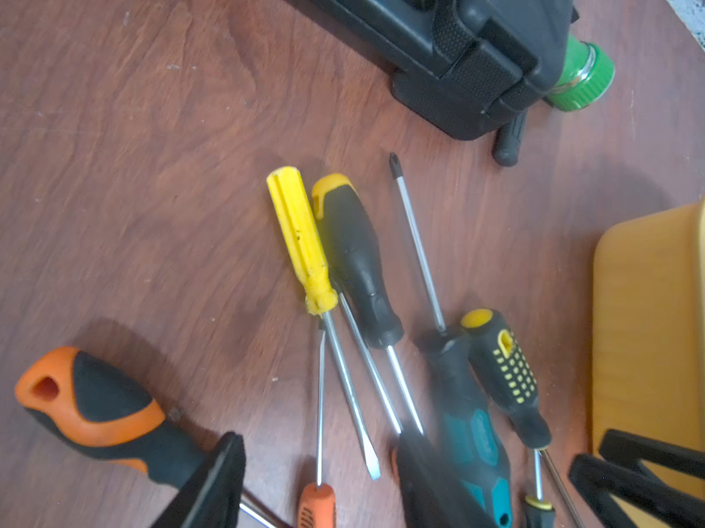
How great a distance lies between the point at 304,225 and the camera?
0.141m

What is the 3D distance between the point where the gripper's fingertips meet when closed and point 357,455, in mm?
83

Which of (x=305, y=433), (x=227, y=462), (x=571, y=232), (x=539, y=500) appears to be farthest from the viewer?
(x=571, y=232)

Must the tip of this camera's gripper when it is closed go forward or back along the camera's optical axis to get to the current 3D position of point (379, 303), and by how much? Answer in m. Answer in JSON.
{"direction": "forward", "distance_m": 0.059}

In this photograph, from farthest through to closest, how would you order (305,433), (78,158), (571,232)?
(571,232), (305,433), (78,158)

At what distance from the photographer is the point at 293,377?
14.9cm

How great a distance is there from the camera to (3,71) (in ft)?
0.355

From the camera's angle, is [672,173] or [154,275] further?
[672,173]

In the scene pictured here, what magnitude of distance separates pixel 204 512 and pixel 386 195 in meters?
0.164

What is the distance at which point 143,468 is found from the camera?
103 mm

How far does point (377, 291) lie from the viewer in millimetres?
152

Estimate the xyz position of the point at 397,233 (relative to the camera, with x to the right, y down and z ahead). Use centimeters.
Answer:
(2.7, -1.7, 18.8)

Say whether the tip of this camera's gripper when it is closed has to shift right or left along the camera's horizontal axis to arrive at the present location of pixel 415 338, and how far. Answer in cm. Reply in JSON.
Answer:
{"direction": "right", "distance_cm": 4.7}

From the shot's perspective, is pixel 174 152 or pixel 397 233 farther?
pixel 397 233

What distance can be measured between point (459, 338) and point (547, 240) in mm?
138

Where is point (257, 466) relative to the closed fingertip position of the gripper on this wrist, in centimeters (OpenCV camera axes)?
(-3.7, 3.9, 4.3)

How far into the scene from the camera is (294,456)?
0.146m

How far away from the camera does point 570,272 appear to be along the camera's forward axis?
26.0cm

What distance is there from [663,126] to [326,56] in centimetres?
39.3

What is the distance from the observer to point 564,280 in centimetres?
25.6

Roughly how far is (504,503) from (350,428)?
90 millimetres

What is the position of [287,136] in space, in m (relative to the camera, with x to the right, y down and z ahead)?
(-0.036, -0.065, 0.161)

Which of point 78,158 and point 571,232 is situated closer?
point 78,158

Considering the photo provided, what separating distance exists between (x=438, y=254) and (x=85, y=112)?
0.651 ft

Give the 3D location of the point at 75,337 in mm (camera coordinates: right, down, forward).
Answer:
(-114, 28, 110)

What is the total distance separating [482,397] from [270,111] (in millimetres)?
188

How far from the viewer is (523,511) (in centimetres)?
21.2
